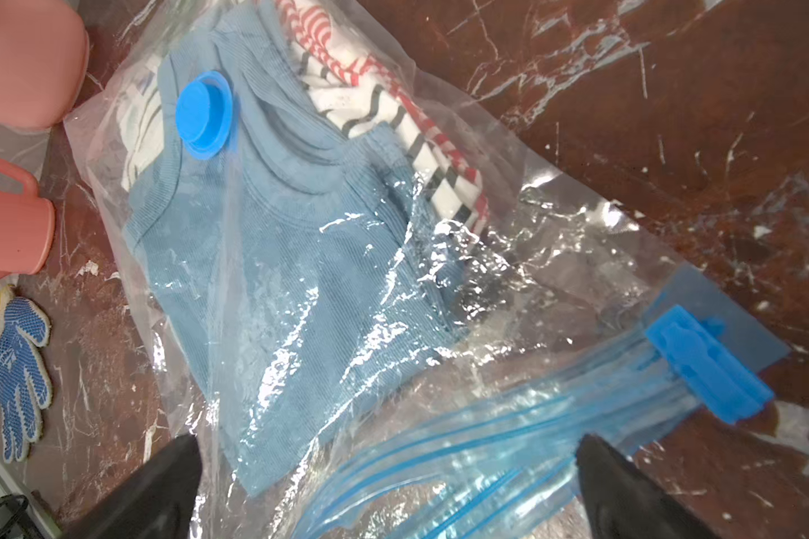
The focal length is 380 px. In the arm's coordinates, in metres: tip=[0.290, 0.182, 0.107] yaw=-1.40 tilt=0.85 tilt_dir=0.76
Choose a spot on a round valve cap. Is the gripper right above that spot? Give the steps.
Round valve cap: at (204, 115)
Where the gripper would land: (498, 396)
Gap right in the picture ≈ -0.144 m
Gap up in the picture ≈ 0.142 m
Picture right, in the arm's axes = (cos(yaw), sin(yaw)) = (cos(-1.40), sin(-1.40)) = (0.170, -0.985)
Picture up, in the arm's axes = (-sin(yaw), cos(yaw)) = (0.985, 0.170)
Move = gap right · picture right + gap up · picture up = -0.144 · (0.170, -0.985) + 0.142 · (0.985, 0.170) = (0.115, 0.166) m
Target = tip + move = (0.290, 0.182) + (0.115, 0.166) = (0.405, 0.348) m
Length of the move = √(0.115² + 0.166²) = 0.202 m
Lined up (within 0.02 m)? 0.202 ≥ 0.02, so no
